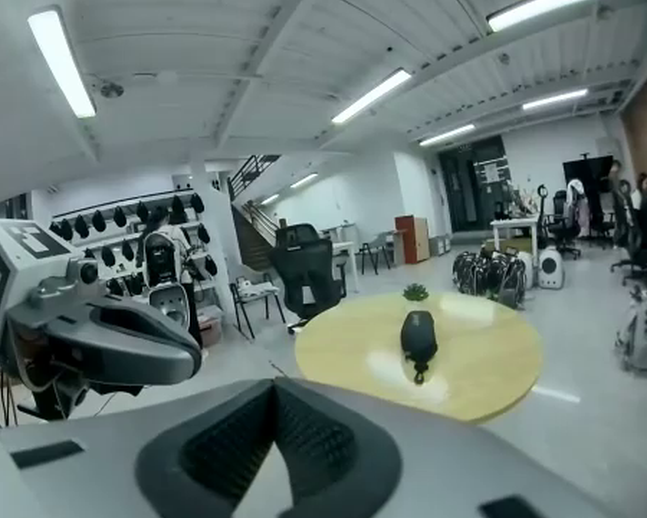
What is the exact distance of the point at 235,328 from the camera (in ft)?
8.018

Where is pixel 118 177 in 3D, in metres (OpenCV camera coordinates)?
(-5.985, -2.620, 4.513)

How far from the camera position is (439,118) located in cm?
397.1

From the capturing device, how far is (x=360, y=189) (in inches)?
191.82

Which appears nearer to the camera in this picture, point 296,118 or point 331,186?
point 296,118

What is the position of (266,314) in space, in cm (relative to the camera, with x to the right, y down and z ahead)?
(-71.8, 72.0, 267.4)

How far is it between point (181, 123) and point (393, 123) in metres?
3.777

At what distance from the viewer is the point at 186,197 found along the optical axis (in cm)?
230.6

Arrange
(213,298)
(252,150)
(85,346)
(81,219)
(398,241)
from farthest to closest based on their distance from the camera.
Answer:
(398,241) > (252,150) > (213,298) > (81,219) > (85,346)

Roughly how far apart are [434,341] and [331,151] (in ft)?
15.249

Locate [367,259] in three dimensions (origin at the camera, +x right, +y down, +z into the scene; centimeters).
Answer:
(98.5, 1.3, 494.4)

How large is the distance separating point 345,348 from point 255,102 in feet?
10.314

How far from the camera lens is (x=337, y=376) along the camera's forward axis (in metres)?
0.387

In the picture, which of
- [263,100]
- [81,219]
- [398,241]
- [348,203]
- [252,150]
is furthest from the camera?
[348,203]

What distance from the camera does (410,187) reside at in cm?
448.3

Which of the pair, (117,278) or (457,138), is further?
(457,138)

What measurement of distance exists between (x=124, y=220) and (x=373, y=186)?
14.838 feet

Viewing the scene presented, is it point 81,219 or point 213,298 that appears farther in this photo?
point 213,298

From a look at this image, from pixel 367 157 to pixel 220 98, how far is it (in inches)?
128.48

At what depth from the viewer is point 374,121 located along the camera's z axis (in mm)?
3809

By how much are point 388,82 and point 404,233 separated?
113.32 inches

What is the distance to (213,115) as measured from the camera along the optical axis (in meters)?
2.417

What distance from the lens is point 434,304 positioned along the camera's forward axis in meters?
0.657
